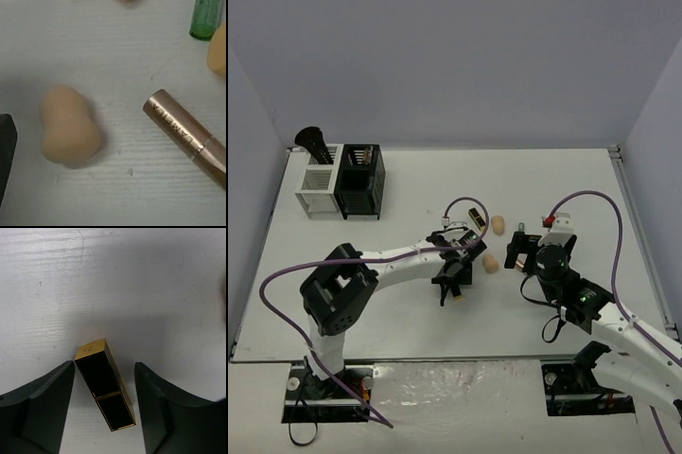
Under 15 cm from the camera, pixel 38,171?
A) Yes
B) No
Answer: B
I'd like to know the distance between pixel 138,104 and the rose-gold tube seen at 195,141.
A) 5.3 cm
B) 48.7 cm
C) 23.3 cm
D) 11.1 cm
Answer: A
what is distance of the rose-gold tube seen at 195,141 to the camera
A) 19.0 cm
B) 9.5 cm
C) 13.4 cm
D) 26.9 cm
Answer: D
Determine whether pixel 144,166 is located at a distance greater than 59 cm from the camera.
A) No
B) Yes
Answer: A
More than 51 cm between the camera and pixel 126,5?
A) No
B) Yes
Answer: A
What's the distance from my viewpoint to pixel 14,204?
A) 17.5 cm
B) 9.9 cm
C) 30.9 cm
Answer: C
